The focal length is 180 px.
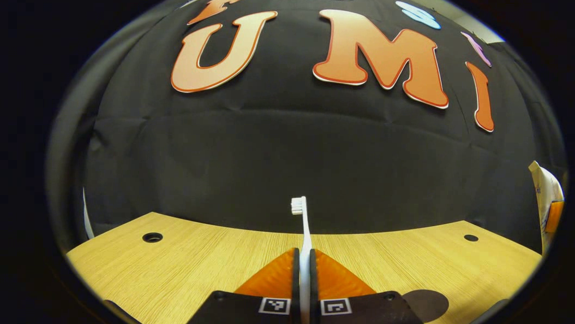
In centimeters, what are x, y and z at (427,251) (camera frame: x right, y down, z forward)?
(33.6, 23.9, 26.3)

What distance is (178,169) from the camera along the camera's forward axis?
1.355 ft

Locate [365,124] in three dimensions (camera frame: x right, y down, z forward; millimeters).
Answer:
(174, -99, 358)

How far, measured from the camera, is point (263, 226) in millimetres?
416

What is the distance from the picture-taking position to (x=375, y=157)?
368 mm

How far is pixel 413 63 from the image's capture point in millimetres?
314

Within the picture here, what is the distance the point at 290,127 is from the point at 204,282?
38.6 cm

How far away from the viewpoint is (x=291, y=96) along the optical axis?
36.1cm

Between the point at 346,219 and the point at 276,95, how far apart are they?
37.7cm

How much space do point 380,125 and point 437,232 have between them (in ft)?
1.359

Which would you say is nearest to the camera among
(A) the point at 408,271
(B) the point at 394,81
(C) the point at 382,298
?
(C) the point at 382,298

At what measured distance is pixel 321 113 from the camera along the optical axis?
0.363 metres

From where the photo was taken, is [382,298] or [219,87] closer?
[382,298]

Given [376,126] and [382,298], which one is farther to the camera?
[376,126]

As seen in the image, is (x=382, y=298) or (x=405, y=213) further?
(x=405, y=213)

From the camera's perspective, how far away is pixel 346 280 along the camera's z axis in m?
0.079

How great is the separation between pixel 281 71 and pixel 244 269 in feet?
1.554

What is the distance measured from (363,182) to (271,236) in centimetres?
27.1

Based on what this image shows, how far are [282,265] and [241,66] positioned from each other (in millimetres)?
439

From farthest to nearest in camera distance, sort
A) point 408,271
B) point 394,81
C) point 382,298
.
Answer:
point 394,81, point 408,271, point 382,298

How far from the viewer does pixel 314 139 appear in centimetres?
37.3

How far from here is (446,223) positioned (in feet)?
1.239

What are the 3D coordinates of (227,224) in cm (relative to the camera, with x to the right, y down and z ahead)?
(-16.8, 18.7, 42.6)
